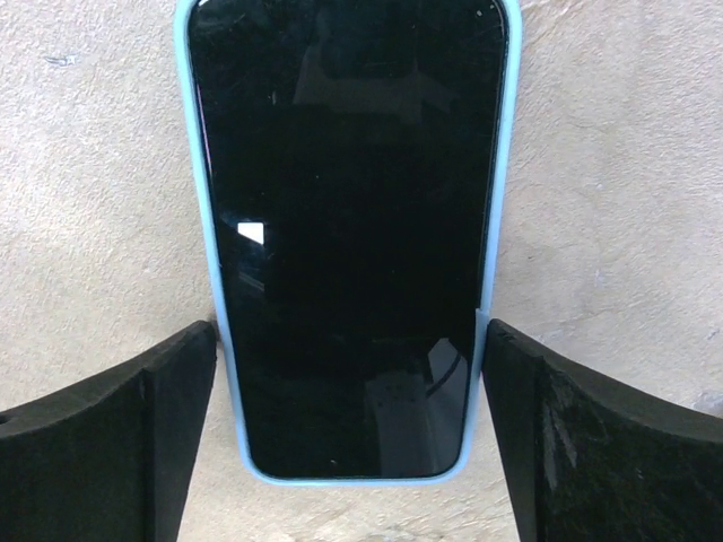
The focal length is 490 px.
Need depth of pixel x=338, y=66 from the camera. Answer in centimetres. 11.2 centimetres, roughly.
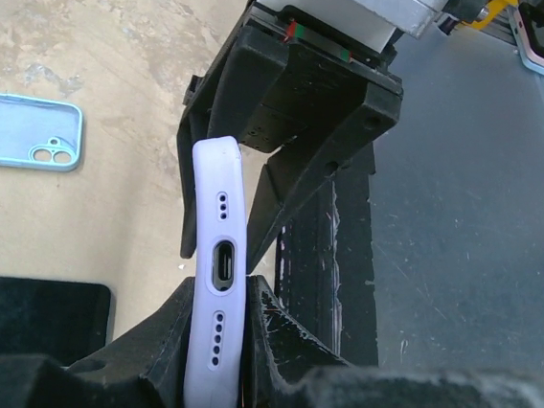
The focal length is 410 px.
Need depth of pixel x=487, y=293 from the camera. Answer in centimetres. 52.3 centimetres, roughly.
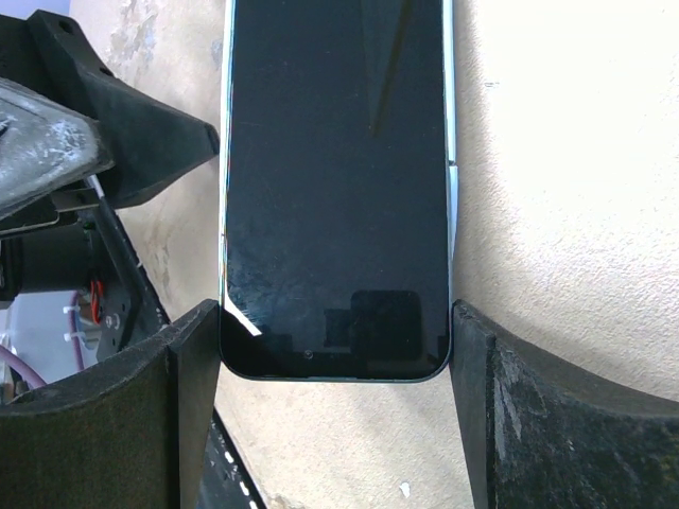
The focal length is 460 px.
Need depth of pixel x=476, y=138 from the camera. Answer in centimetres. 15.4 centimetres, roughly.
